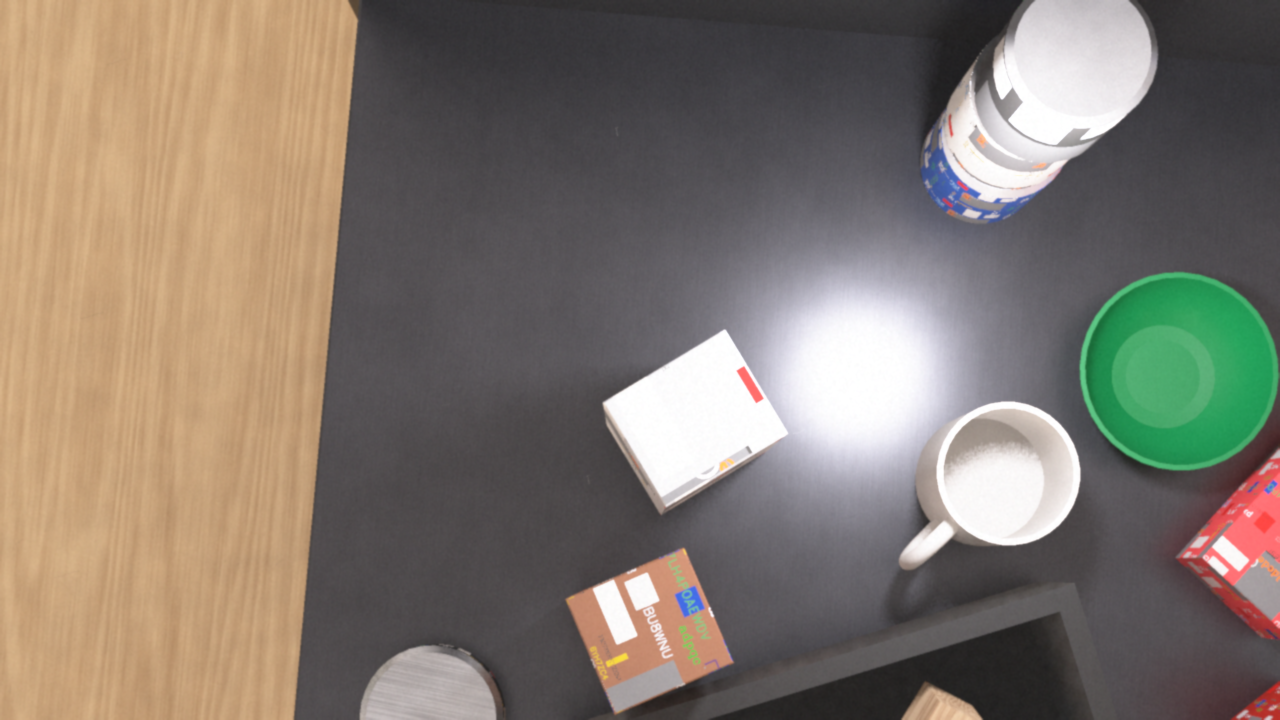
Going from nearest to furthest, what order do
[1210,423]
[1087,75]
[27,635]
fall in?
[1087,75], [1210,423], [27,635]

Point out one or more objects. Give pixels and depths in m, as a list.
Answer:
- box (649, 630): 1.252 m
- can (1064, 75): 1.143 m

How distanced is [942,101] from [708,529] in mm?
302

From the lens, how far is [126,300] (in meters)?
2.37

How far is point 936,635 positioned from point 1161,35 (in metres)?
0.39

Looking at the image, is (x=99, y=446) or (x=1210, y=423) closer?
(x=1210, y=423)

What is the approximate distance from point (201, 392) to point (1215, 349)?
1.20m

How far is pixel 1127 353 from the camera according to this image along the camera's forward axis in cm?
145.9

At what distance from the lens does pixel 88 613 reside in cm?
234.5

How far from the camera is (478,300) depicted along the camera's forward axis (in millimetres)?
1465

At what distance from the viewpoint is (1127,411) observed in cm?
145.5

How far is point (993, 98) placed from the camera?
1.20 meters

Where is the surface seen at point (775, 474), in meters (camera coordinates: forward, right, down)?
(1.456, 0.083, 0.070)

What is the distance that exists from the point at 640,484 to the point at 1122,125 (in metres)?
0.37

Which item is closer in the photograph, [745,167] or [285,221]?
[745,167]

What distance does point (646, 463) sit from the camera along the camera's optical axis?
125.5cm

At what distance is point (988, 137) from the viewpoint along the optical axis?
4.125 ft

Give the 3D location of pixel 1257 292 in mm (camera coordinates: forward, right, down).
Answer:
(1467, 380, -42)
